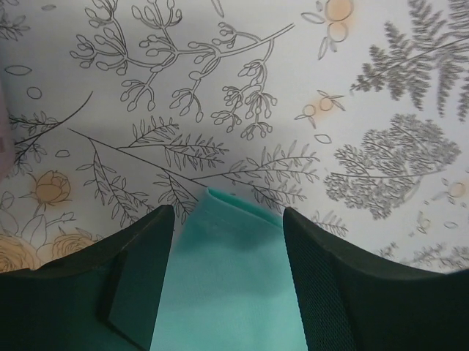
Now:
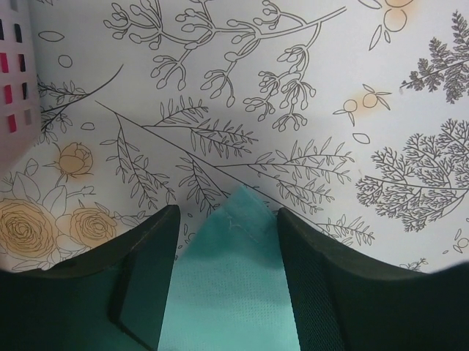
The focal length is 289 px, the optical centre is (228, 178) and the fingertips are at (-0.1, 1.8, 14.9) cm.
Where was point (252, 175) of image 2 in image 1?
[227, 183]
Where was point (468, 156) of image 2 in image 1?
[417, 145]
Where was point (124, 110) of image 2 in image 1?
[98, 134]
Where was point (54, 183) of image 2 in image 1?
[32, 213]
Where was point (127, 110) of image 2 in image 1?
[100, 134]
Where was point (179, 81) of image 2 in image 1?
[149, 102]
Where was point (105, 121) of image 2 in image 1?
[79, 146]
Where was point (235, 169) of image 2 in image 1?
[211, 179]
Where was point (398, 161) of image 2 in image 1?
[358, 156]
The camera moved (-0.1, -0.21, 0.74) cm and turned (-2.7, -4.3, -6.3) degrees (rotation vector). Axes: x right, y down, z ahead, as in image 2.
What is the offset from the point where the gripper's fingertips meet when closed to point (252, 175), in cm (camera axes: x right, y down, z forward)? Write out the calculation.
Same point in image 1: (227, 183)
Lens distortion: small
Corrected for the turn = (227, 183) rotated by (2.7, 4.3, 6.3) degrees = (249, 170)
Disparity in y = 170 - 175 = -5 px, too small to triangulate
Depth ≈ 14.5 cm
Right of the camera = (x - centre x) × depth / focal length = (252 - 228) × 14.5 / 289 = 1.2 cm
Down from the camera = (y - centre y) × depth / focal length = (175 - 178) × 14.5 / 289 = -0.2 cm
From the fingertips = (right, down, depth) - fingertips = (1.2, -0.2, 14.5) - (-0.1, 1.8, 14.9) = (1.3, -2.0, -0.4) cm
Between the fingers? maybe
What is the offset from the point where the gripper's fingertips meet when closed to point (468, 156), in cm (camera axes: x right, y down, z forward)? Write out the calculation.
Same point in image 1: (417, 145)
Lens distortion: small
Corrected for the turn = (417, 145) rotated by (2.7, 4.3, 6.3) degrees = (454, 152)
Disparity in x = 454 - 468 = -14 px
Pixels from centre = 454 - 228 = 226 px
Depth = (focal length × move right - pixels from centre × move ahead) / disparity = (289 × (-0.1) - 226 × 0.74) / (-14) = (-28.9 - 167.24) / (-14) = -196.14 / (-14) = 14.0 cm
Right of the camera ≈ 11.8 cm
Down from the camera ≈ -1.1 cm
From the fingertips = (right, down, depth) - fingertips = (11.8, -1.1, 14.0) - (-0.1, 1.8, 14.9) = (11.9, -2.9, -0.9) cm
Between the fingers? no
